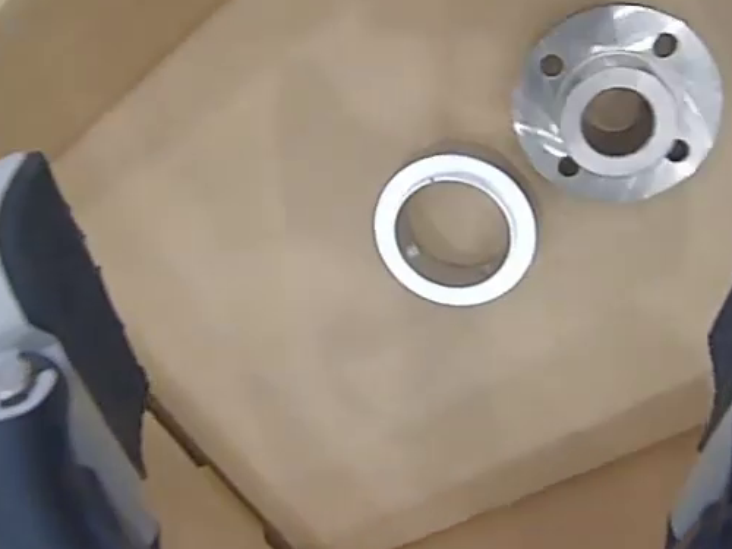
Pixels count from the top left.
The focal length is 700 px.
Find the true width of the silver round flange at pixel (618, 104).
55 mm
